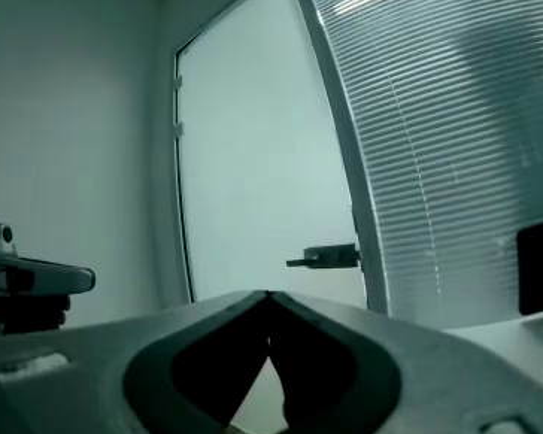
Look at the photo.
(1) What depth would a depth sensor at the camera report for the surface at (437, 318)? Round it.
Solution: Approximately 0.55 meters.
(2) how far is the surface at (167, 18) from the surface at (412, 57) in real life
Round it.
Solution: About 1.79 meters apart.
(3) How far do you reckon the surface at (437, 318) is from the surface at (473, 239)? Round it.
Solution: The distance is about 0.24 meters.
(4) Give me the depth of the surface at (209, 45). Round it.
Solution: I'd say 1.00 meters.
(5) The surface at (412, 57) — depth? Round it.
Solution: Approximately 0.51 meters.
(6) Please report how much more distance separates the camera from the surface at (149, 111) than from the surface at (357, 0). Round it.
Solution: The gap is 0.75 meters.
